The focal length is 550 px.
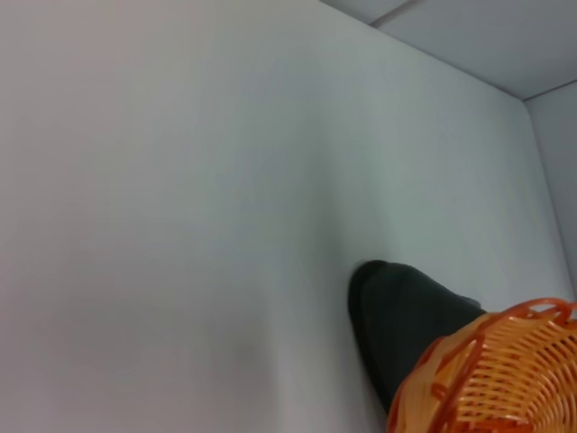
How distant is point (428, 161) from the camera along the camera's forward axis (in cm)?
50.6

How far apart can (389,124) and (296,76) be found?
11.5cm

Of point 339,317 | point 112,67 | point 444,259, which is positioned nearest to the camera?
point 112,67

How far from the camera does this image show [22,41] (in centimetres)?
25.6

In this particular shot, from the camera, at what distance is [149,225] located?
0.282m

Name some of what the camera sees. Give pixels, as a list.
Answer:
- basket (491, 379)
- towel (397, 317)

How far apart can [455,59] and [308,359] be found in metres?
0.391

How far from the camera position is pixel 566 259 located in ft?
2.441

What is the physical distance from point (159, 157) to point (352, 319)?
17.4 cm

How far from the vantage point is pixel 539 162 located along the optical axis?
70.4 cm

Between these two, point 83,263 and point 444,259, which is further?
point 444,259

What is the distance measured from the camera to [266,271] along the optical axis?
0.331 metres

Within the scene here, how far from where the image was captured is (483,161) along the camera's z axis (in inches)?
23.15

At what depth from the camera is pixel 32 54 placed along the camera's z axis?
258 millimetres

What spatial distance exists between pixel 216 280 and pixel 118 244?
60 mm

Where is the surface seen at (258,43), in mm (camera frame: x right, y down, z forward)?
(-20, -119, 369)

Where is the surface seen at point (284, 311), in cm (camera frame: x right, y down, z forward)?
(-0.2, 5.4, 33.5)

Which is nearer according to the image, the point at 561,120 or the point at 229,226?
the point at 229,226
